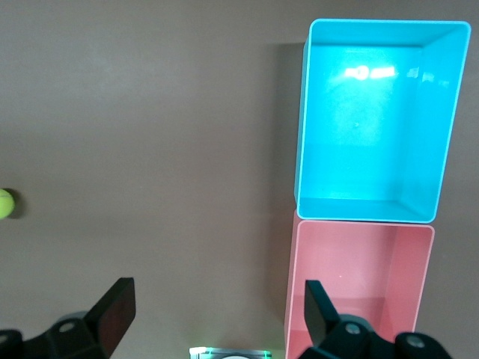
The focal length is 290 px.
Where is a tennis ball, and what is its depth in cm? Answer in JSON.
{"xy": [4, 203], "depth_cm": 58.5}
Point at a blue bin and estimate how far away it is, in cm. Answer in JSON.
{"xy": [374, 126], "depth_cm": 56.3}
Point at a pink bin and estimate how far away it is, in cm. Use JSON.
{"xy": [359, 269], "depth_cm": 62.6}
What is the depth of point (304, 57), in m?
0.495
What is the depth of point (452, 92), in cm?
45.8
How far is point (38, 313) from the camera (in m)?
0.681
